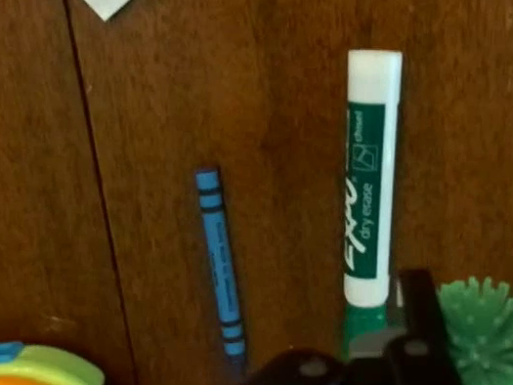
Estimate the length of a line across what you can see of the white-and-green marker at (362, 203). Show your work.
Physical size ≈ 1.8 cm
Endpoints: (344, 203), (393, 204)
Apparent size = √((393 − 344)² + (204 − 203)²) = 49 px
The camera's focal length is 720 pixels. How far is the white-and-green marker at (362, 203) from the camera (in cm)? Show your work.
Depth = focal length × physical size / apparent size = 720 × 1.8 / 49 = 26.4 cm
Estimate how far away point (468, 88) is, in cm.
26.3
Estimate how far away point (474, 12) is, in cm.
25.6
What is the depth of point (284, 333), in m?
0.28
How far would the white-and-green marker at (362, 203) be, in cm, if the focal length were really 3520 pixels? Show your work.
Depth = focal length × physical size / apparent size = 3520 × 1.8 / 49 = 129.3 cm
